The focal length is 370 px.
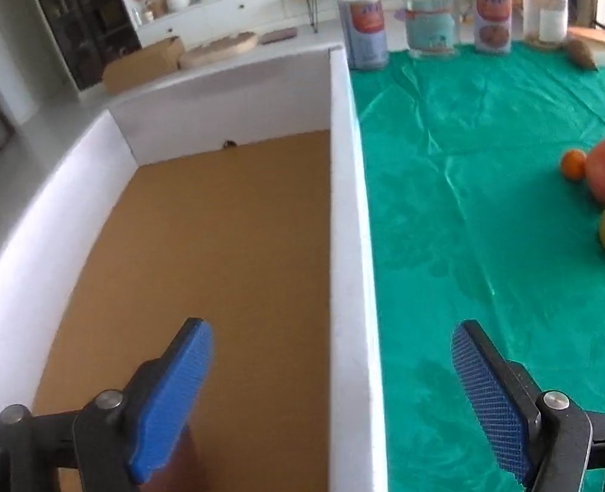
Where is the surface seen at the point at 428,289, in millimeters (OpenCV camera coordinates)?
(87, 31, 246)

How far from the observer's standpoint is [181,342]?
0.327 ft

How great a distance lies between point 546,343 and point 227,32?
9.404 ft

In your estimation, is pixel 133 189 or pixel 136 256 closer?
pixel 136 256

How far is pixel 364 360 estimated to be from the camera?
122mm

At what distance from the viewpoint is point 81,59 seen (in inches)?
97.78

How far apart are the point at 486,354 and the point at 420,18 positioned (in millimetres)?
519

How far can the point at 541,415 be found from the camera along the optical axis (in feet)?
0.216

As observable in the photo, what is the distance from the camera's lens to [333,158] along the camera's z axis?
201mm

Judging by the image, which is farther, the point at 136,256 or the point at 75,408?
the point at 136,256

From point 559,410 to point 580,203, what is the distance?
273mm

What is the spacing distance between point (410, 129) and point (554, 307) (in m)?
0.244

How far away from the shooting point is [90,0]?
2.126 metres

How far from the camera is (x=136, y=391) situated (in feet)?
0.255

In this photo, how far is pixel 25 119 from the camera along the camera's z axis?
10.187 ft

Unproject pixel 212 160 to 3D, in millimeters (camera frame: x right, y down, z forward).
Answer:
(-103, -96, 404)

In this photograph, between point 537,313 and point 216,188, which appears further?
point 216,188

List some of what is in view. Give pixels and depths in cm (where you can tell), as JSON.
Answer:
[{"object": "brown root", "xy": [582, 54], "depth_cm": 38.7}, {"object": "green table", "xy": [515, 285], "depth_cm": 22.8}, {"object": "white box", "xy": [344, 200], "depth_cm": 17.6}, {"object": "clear jar", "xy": [546, 14]}]
